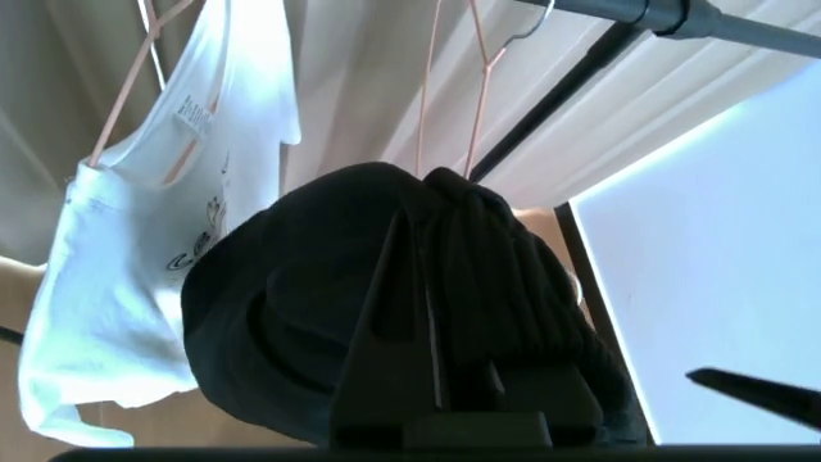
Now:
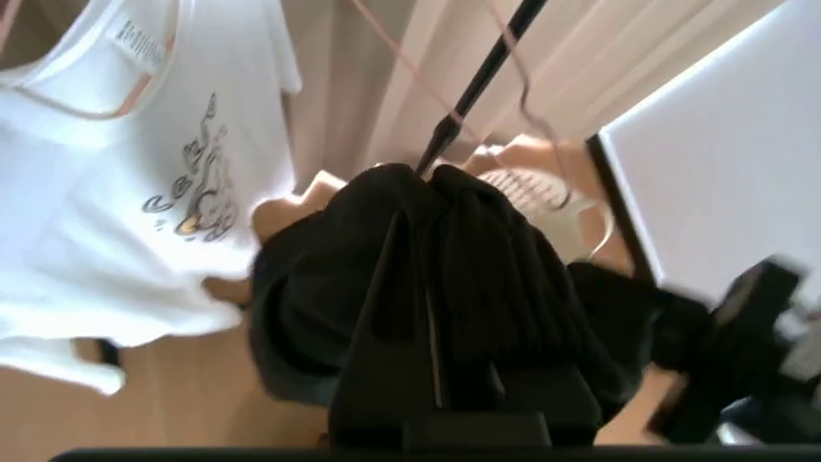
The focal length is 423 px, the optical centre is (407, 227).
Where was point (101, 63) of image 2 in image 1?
[164, 135]
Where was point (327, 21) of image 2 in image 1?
[334, 84]
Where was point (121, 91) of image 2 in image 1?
[176, 159]
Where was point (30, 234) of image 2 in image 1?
[94, 299]
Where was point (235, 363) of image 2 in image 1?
[205, 415]
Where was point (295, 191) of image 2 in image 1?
hidden
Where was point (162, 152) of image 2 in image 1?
[193, 210]
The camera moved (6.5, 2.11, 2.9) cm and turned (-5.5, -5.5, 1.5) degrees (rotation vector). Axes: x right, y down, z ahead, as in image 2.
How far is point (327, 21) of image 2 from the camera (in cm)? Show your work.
Same point in image 1: (334, 84)
Lens distortion: small
Without the rotation = (334, 84) rotated by (5.5, 5.5, -1.5) degrees = (369, 41)
Parallax in x = 369 − 327 = 42 px
Pixels from centre = 369 − 407 = -38 px
Depth = (focal length × move right − pixels from centre × move ahead) ÷ parallax = (423 × 6.5 − (-38) × 2.9) ÷ 42 = (2749.5 − (-110.2)) ÷ 42 = 2859.7 ÷ 42 = 68.1 cm
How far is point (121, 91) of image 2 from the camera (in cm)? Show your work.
Same point in image 1: (176, 159)
Lens distortion: small
Without the rotation = (176, 159) rotated by (5.5, 5.5, -1.5) degrees = (220, 126)
Parallax in x = 220 − 121 = 99 px
Pixels from centre = 220 − 407 = -187 px
Depth = (focal length × move right − pixels from centre × move ahead) ÷ parallax = (423 × 6.5 − (-187) × 2.9) ÷ 99 = (2749.5 − (-542.3)) ÷ 99 = 3291.8 ÷ 99 = 33.3 cm
